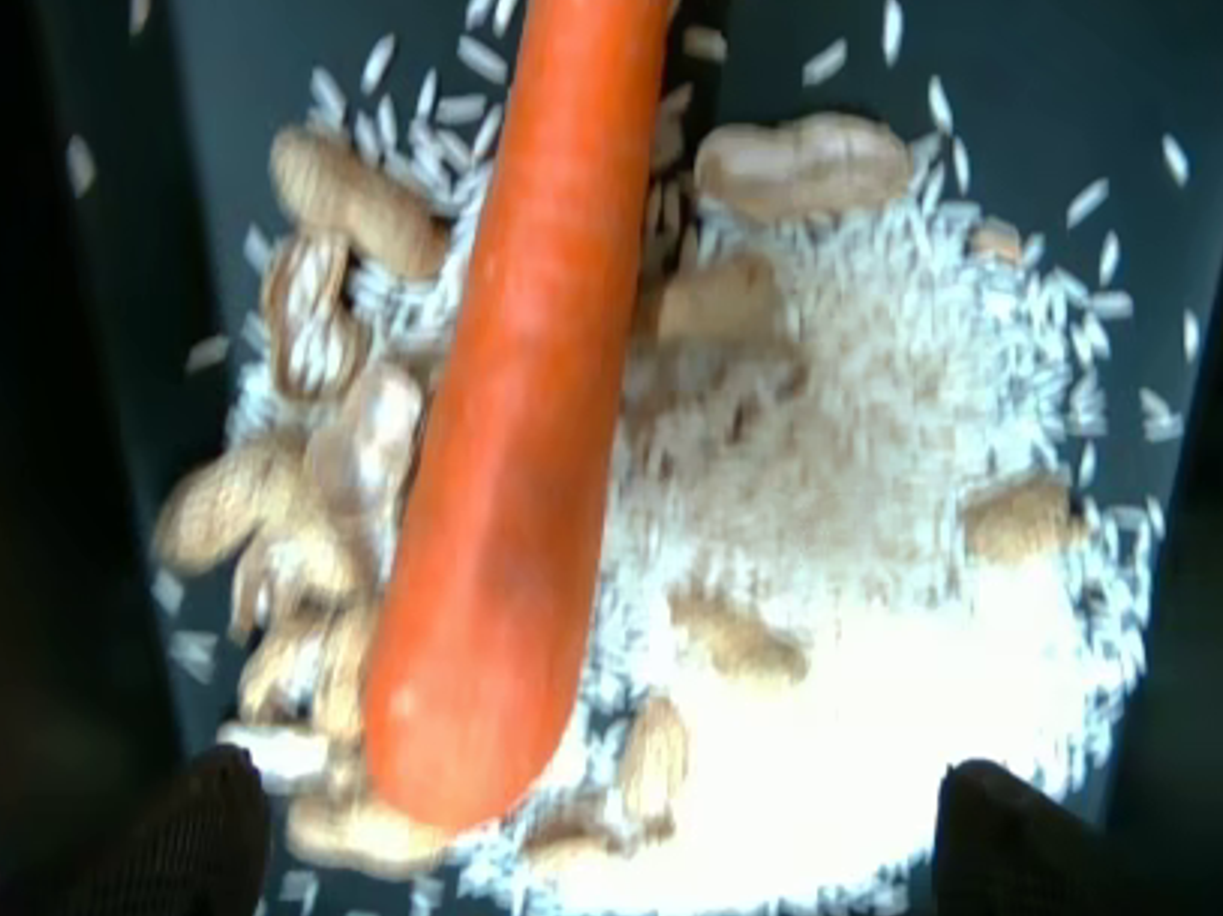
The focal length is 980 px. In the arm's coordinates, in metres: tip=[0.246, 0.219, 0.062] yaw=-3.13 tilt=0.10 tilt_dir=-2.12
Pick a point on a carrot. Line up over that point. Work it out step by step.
Carrot: at (497, 560)
Spot straight below the gripper: (580, 598)
Gap right in the image ≈ -0.012 m
Gap up in the image ≈ 0.007 m
Image right, in the arm's axes = (cos(yaw), sin(yaw)) = (cos(-3.13), sin(-3.13)) = (-1.000, -0.012)
Image up, in the arm's axes = (-sin(yaw), cos(yaw)) = (0.012, -1.000)
Move = gap right × image right + gap up × image up = -0.012 × (-1.000, -0.012) + 0.007 × (0.012, -1.000) = (0.012, -0.007) m
New position = tip + move = (0.246, 0.219) + (0.012, -0.007) = (0.258, 0.212) m
Length of the move = √(0.012² + (-0.007)²) = 0.014 m
Lined up to begin with (within 0.02 m)? 0.014 < 0.02, so yes
